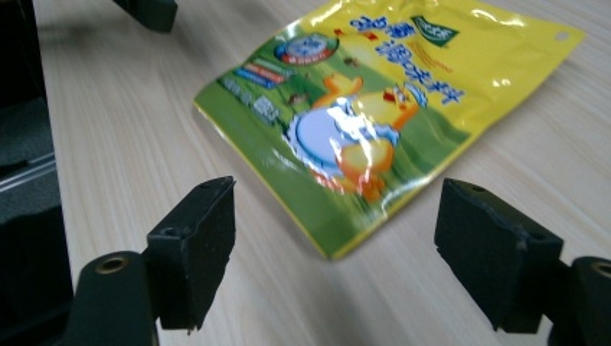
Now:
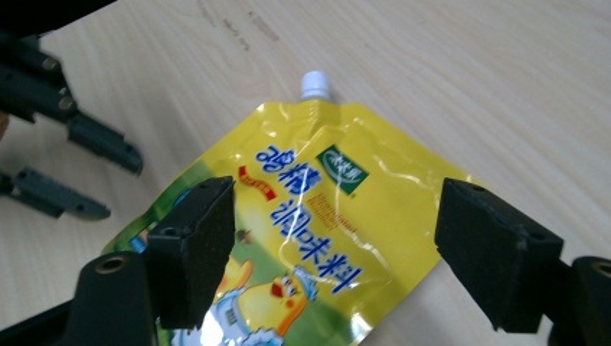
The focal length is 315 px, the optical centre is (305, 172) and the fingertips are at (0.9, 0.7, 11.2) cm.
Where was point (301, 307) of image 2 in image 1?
[414, 110]
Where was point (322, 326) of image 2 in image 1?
[434, 128]
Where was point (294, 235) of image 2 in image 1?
[399, 63]
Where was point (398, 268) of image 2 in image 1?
[498, 93]
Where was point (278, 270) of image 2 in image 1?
[388, 82]
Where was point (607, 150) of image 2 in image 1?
out of view
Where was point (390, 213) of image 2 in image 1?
[484, 58]
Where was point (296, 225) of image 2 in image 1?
[399, 56]
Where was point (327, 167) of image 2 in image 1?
[419, 28]
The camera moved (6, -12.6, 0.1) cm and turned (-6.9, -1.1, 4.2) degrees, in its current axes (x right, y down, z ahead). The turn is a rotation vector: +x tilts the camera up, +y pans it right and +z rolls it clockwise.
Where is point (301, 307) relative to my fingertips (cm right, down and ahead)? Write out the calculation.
Match in image 1: (414, 110)
Lens distortion: small
With the camera's turn undone = (414, 110) rotated by (6.9, 1.1, -4.2) degrees = (418, 60)
Disparity in y = 60 - 307 = -247 px
Pixels from centre = 60 - 172 = -112 px
Depth = (focal length * move down - pixels from centre * move ahead) / disparity = (315 * (-12.6) - (-112) * 0.1) / (-247) = (-3969 - (-11.2)) / (-247) = -3957.8 / (-247) = 16.0 cm
Right of the camera = (x - centre x) * depth / focal length = (301 - 305) * 16.0 / 315 = -0.2 cm
Down from the camera = (y - centre y) * depth / focal length = (307 - 172) * 16.0 / 315 = 6.9 cm
Offset = (right, down, depth) - fingertips = (-0.2, 6.9, 16.0) - (0.9, 0.7, 11.2) = (-1.1, 6.2, 4.8) cm
Between the fingers? no
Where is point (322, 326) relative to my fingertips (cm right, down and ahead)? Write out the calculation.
Match in image 1: (434, 128)
Lens distortion: small
With the camera's turn undone = (434, 128) rotated by (6.9, 1.1, -4.2) degrees = (440, 78)
Disparity in y = 78 - 326 = -248 px
Pixels from centre = 78 - 172 = -94 px
Depth = (focal length * move down - pixels from centre * move ahead) / disparity = (315 * (-12.6) - (-94) * 0.1) / (-248) = (-3969 - (-9.4)) / (-248) = -3959.6 / (-248) = 16.0 cm
Right of the camera = (x - centre x) * depth / focal length = (322 - 305) * 16.0 / 315 = 0.9 cm
Down from the camera = (y - centre y) * depth / focal length = (326 - 172) * 16.0 / 315 = 7.8 cm
Offset = (right, down, depth) - fingertips = (0.9, 7.8, 16.0) - (0.9, 0.7, 11.2) = (0.0, 7.1, 4.8) cm
Between the fingers? no
